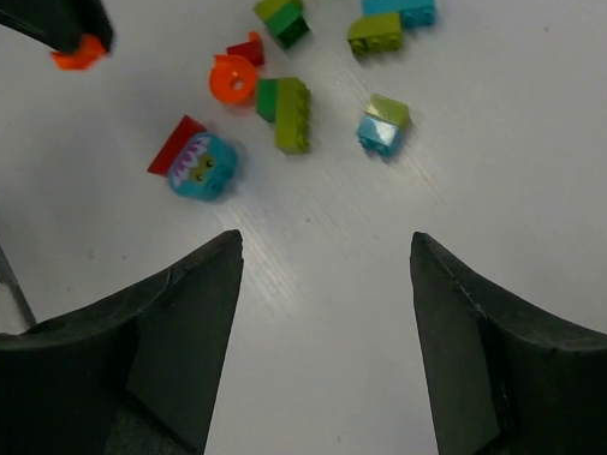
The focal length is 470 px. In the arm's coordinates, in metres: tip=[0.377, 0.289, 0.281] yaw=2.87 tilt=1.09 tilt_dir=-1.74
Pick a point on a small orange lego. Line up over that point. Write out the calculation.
Small orange lego: at (79, 59)
Where the gripper would land: (396, 267)
Gap right in the picture ≈ -0.122 m
Gap up in the picture ≈ 0.087 m
Picture right, in the arm's axes = (cos(yaw), sin(yaw)) = (cos(2.87), sin(2.87)) = (-0.963, 0.268)
Picture up, in the arm's axes = (-sin(yaw), cos(yaw)) = (-0.268, -0.963)
Move = gap right · picture right + gap up · picture up = -0.122 · (-0.963, 0.268) + 0.087 · (-0.268, -0.963) = (0.094, -0.116) m
New position = tip + move = (0.377, 0.289) + (0.094, -0.116) = (0.471, 0.173) m
Distance to move = √(0.094² + (-0.116)²) = 0.149 m
Lined up before the move (within 0.02 m)? 0.149 ≥ 0.02, so no
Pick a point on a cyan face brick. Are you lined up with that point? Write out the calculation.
Cyan face brick: at (203, 165)
Where the gripper would land: (396, 267)
Gap right in the picture ≈ -0.166 m
Gap up in the picture ≈ 0.090 m
Picture right, in the arm's axes = (cos(yaw), sin(yaw)) = (cos(2.87), sin(2.87)) = (-0.963, 0.268)
Picture up, in the arm's axes = (-sin(yaw), cos(yaw)) = (-0.268, -0.963)
Move = gap right · picture right + gap up · picture up = -0.166 · (-0.963, 0.268) + 0.090 · (-0.268, -0.963) = (0.136, -0.131) m
New position = tip + move = (0.377, 0.289) + (0.136, -0.131) = (0.513, 0.158) m
Distance to move = √(0.136² + (-0.131)²) = 0.189 m
Lined up (within 0.02 m)? 0.189 ≥ 0.02, so no
